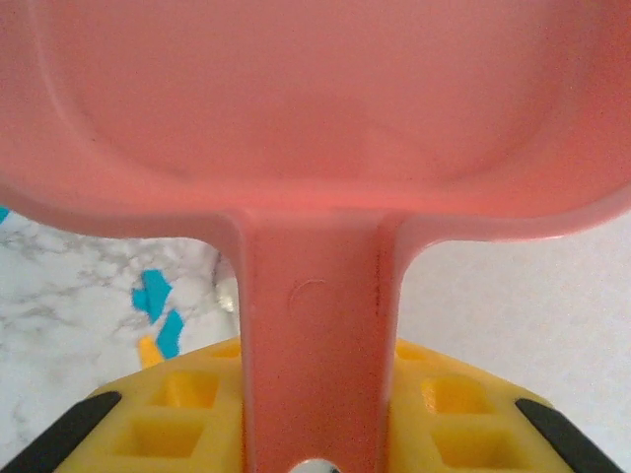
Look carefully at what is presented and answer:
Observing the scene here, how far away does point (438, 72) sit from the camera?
0.281 feet

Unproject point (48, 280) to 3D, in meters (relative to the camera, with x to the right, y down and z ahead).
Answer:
(-0.304, 0.052, 0.437)

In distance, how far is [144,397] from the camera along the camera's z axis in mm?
70

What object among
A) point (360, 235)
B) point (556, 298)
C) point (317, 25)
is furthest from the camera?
point (556, 298)

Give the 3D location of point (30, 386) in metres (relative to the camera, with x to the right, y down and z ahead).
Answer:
(-0.293, 0.157, 0.394)

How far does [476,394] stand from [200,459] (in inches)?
1.94

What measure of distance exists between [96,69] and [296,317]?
71 mm

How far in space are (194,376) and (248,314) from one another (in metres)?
0.022

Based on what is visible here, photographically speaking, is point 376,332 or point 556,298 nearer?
point 376,332

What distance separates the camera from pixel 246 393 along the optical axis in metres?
0.069

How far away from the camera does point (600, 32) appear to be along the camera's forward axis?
0.262 ft

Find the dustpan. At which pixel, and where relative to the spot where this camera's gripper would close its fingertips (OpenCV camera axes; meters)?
[315, 118], offset (-0.001, -0.056, -0.007)

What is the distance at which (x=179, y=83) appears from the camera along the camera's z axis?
8.7cm

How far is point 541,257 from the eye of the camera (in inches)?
29.46

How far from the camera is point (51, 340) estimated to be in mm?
426

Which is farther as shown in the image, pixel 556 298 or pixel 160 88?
pixel 556 298

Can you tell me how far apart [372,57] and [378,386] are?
6.9cm

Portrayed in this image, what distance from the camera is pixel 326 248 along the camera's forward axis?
0.064m
